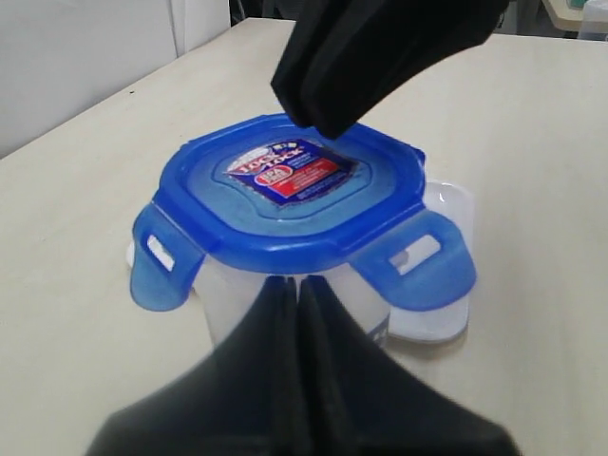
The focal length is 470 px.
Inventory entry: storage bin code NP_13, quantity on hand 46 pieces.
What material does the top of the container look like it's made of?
It looks like it's made of plastic.
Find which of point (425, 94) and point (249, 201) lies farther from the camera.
point (425, 94)
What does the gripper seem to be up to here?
It seems to be handling or reaching for a small food container on a table.
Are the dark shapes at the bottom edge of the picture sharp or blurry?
Rather blurry
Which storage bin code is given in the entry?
NP_13
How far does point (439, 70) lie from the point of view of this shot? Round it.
71 cm
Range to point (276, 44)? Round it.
85 cm
